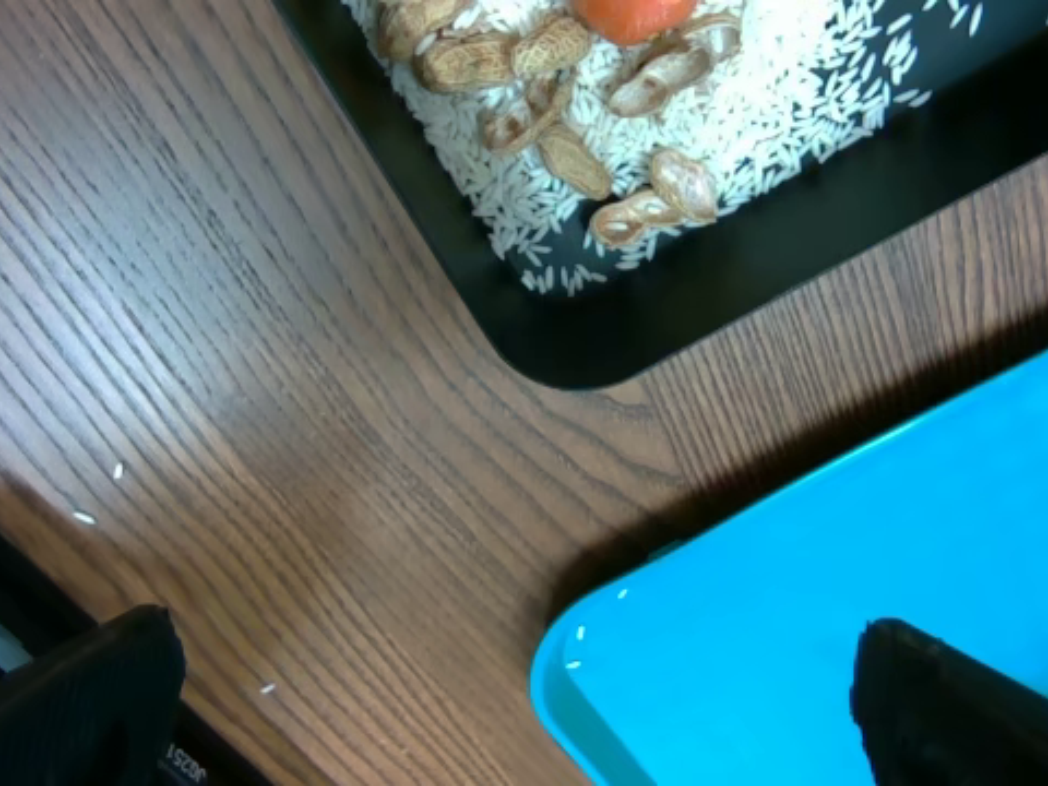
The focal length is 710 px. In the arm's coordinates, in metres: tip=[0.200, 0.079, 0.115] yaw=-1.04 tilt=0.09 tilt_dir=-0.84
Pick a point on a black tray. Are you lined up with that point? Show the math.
Black tray: at (1033, 86)
Where the gripper would land: (480, 332)
Error right in the picture ≈ 0.135 m
Error up in the picture ≈ 0.068 m
Picture right, in the arm's axes = (cos(yaw), sin(yaw)) = (cos(-1.04), sin(-1.04)) = (0.506, -0.862)
Picture up, in the arm's axes = (-sin(yaw), cos(yaw)) = (0.862, 0.506)
Move = error right * picture right + error up * picture up = 0.135 * (0.506, -0.862) + 0.068 * (0.862, 0.506) = (0.127, -0.082) m
Target = tip + move = (0.200, 0.079) + (0.127, -0.082) = (0.327, -0.003) m
Distance to move = sqrt(0.127^2 + (-0.082)^2) = 0.151 m
Lined up (within 0.02 m)? 0.151 >= 0.02, so no
